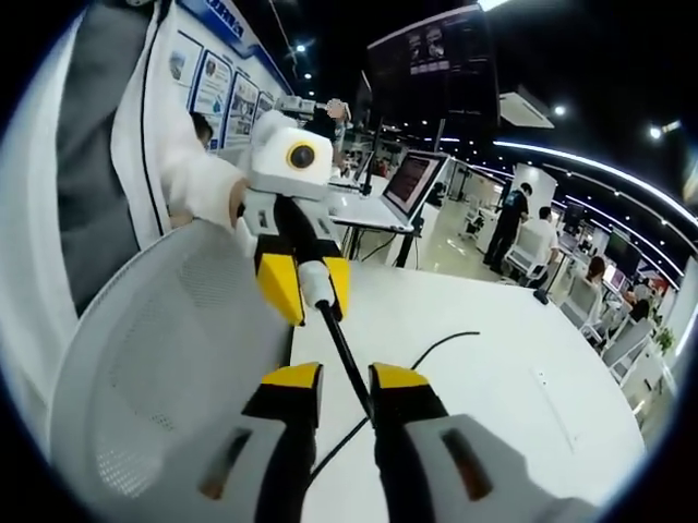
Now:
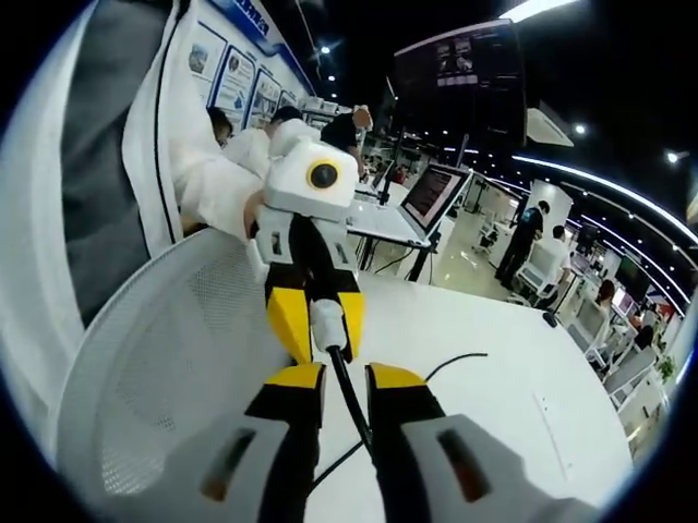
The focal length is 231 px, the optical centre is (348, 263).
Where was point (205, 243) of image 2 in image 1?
[193, 232]
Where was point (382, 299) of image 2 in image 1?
[369, 284]
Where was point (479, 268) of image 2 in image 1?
[467, 255]
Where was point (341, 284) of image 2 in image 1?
[326, 251]
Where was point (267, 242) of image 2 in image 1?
[254, 218]
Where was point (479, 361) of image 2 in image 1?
[471, 339]
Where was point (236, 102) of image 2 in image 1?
[214, 106]
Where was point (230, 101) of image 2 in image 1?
[209, 106]
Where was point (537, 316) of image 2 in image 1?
[527, 294]
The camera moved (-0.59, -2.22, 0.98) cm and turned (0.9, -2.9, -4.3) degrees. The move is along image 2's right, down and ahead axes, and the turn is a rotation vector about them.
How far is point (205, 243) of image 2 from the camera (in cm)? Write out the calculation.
In image 1: (193, 232)
Lens distortion: too large to triangulate
Estimated depth ≈ 22.0 cm
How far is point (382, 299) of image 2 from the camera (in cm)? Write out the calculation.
In image 1: (369, 284)
Lens distortion: small
With the camera's turn undone = (369, 284) rotated by (-0.9, 2.9, 4.3) degrees = (379, 290)
Parallax in y = 290 - 299 = -9 px, too small to triangulate
Estimated depth ≈ 60.8 cm
